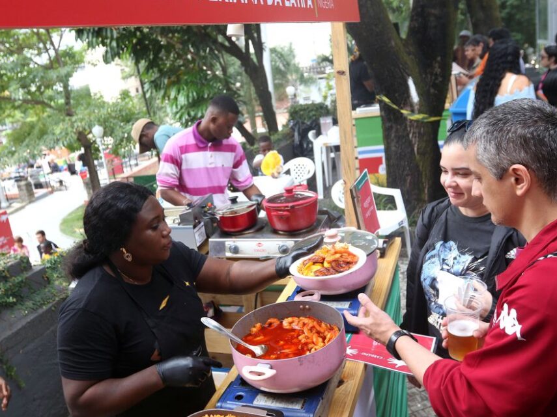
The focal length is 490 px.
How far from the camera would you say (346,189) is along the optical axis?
3.41 metres

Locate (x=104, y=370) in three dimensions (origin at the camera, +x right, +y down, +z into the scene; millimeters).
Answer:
(-654, 610, 1824)

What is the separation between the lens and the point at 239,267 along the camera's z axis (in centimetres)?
250

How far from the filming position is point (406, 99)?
614 centimetres

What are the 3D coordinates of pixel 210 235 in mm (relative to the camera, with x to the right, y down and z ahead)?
(-494, 194, 3574)

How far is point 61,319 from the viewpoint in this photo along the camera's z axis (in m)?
1.84

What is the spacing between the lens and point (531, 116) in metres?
1.37

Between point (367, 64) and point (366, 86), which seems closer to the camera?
point (367, 64)

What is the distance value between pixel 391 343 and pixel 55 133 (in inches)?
568

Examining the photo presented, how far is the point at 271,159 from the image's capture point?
25.0 feet

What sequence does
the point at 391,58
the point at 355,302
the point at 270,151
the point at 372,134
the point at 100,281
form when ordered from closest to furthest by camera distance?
the point at 100,281
the point at 355,302
the point at 391,58
the point at 372,134
the point at 270,151

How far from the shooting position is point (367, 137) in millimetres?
7499

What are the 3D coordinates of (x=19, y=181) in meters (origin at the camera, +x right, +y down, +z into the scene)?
(-12.05, -1.24, 22.34)

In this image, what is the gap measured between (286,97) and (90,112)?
5705 millimetres

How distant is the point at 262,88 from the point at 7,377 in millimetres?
9335

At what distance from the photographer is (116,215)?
6.25 feet

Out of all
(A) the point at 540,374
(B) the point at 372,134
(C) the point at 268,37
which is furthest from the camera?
(C) the point at 268,37

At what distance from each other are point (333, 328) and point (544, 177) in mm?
902

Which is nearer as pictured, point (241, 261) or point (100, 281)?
point (100, 281)

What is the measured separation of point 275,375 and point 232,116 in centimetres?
296

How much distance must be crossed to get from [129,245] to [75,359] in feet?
1.52

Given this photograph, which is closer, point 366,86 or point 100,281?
point 100,281

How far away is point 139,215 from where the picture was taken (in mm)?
1943
